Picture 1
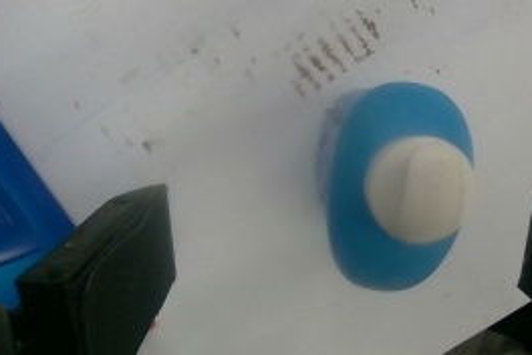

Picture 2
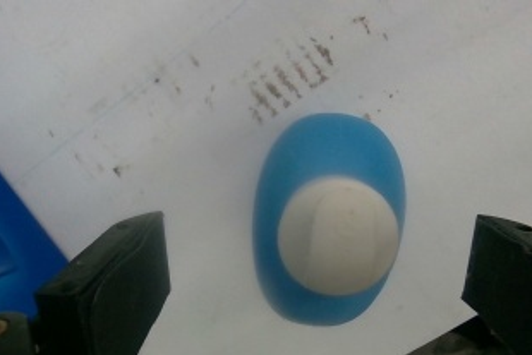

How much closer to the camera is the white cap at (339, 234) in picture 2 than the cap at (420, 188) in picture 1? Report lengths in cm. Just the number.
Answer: 3.2
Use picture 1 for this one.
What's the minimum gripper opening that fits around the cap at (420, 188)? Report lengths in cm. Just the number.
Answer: 3.0
